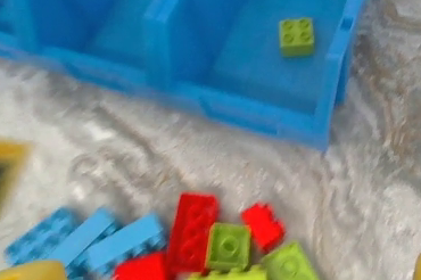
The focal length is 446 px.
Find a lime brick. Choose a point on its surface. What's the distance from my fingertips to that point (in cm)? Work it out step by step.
Where the fingertips would meet: at (239, 276), depth ≈ 9.3 cm
Lime brick: at (297, 35), depth ≈ 43.6 cm
Ahead = object depth - fingertip depth = 43.6 - 9.3 = 34.3 cm
Right of the fingertips ≈ 6.0 cm
Down from the fingertips ≈ -10.7 cm
Straight-line distance = √(ahead² + right² + down²) = √(34.3² + 6.0² + (-10.7)²) = 36.4 cm
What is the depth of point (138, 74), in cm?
40.5
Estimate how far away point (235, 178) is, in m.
0.401
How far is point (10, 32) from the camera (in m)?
0.539
